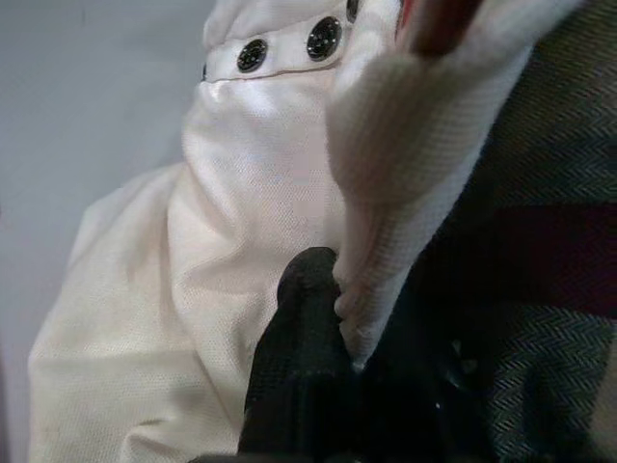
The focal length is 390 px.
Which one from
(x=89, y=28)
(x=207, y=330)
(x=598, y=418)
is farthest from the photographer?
(x=89, y=28)

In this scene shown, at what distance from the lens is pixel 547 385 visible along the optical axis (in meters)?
0.064

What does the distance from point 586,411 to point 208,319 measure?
0.081 m

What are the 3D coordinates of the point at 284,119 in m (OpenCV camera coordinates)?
(-0.007, -0.033, 0.108)

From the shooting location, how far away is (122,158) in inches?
7.96

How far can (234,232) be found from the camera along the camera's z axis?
110 mm

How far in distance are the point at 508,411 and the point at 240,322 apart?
0.063m

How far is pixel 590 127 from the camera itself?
6.0 cm

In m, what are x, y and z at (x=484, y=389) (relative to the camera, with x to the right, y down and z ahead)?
(0.030, 0.026, 0.067)

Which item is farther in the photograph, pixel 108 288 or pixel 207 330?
pixel 108 288

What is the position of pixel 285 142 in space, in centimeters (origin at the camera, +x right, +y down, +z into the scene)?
(-0.7, -2.6, 10.8)

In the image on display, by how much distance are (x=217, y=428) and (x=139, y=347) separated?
0.034 metres

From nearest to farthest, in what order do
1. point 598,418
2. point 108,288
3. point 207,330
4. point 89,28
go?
point 598,418 → point 207,330 → point 108,288 → point 89,28

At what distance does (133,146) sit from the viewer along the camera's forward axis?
20.5cm

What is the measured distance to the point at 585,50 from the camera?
0.060m

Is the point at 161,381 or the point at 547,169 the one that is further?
the point at 161,381

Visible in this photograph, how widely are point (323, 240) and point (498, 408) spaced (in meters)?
0.052

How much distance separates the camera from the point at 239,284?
4.17 inches

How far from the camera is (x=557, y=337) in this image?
0.211 ft

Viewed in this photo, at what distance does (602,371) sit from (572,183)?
0.101ft

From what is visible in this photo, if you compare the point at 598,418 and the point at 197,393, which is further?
the point at 197,393

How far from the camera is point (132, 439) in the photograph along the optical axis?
0.333 feet
